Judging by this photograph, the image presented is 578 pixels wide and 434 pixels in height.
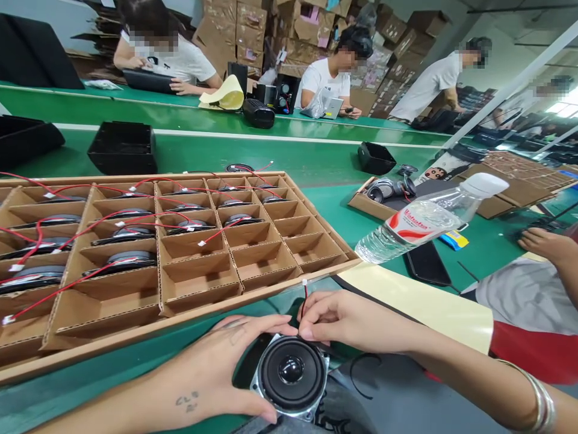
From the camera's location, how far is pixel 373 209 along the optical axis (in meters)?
0.439

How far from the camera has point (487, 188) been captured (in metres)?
0.203

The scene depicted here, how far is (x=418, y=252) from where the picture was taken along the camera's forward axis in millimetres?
426

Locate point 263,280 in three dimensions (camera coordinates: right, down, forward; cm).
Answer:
(-2.9, 9.6, 21.2)

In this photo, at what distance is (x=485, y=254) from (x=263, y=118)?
98.3 cm

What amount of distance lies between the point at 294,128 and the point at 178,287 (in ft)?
5.080

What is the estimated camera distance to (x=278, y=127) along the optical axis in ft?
4.317

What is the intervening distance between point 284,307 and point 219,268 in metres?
0.111

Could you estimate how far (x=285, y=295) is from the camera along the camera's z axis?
263 millimetres

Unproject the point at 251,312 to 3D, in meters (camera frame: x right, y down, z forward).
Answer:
(-0.050, 0.165, 0.243)

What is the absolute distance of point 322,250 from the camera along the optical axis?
308mm

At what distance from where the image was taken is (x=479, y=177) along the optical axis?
20.3 centimetres

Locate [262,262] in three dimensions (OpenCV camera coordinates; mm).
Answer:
(-43, 96, 296)

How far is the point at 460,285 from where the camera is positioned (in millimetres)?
359

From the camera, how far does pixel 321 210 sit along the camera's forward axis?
1.508 feet

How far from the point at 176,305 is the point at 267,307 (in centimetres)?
11.7

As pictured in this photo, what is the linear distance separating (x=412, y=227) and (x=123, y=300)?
38.2cm

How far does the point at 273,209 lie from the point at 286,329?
0.224m
